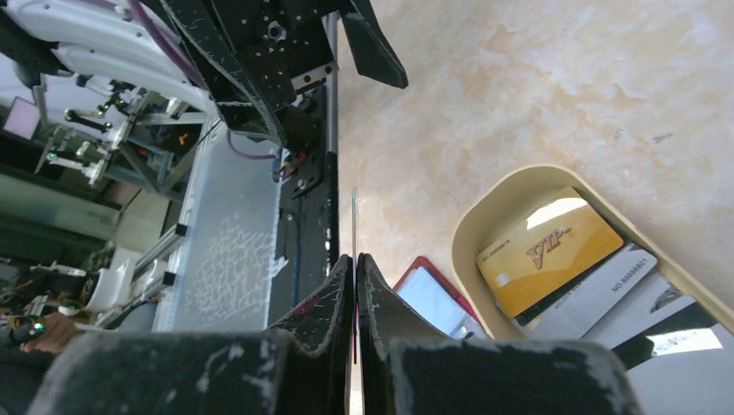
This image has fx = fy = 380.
Q1. If I'm looking through this camera, how far away is the spot at pixel <692, 277>? Round it. Say it as you would aloud.
A1. twenty centimetres

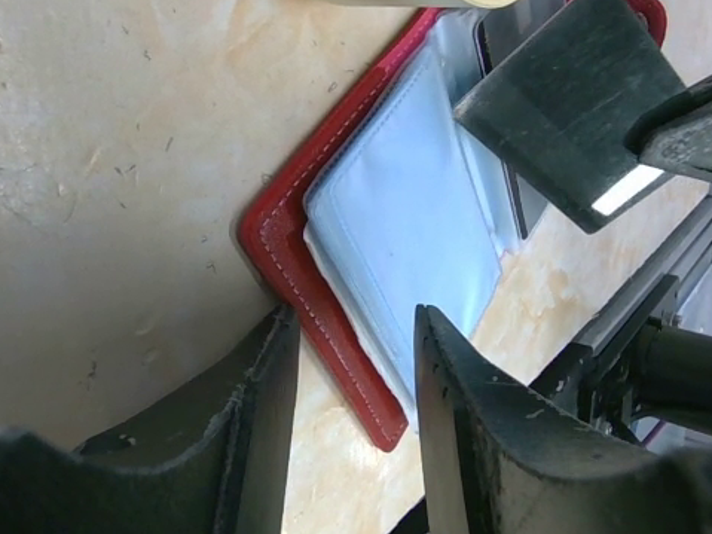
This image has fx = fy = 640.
Q2. If I'm looking through this camera, how far away is the spot at pixel <199, 3>? Round it. Say it as you would aloud.
A2. twelve centimetres

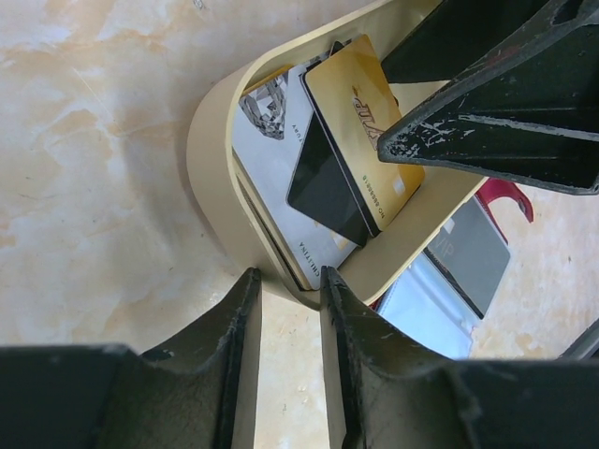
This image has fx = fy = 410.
Q3. If I'm looking through this camera, how far away is the spot at pixel <535, 22>? Round it. Say it as you would aloud.
A3. twelve centimetres

